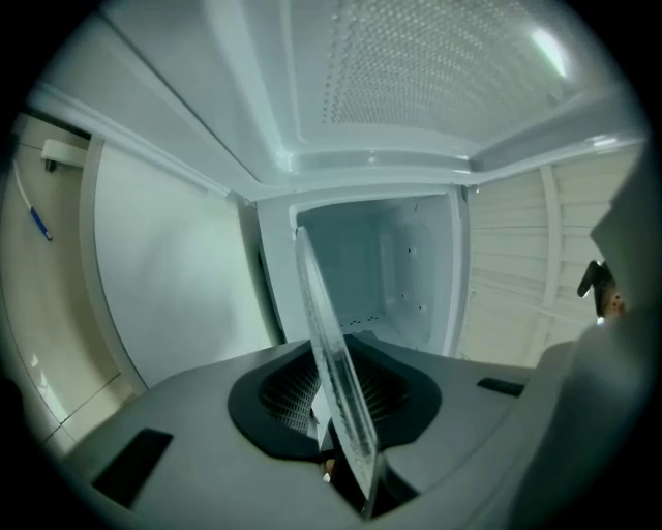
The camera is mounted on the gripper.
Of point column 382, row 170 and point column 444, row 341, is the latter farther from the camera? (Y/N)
Y
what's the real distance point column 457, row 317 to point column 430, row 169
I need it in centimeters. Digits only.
19.0
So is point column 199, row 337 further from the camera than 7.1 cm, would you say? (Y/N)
Y
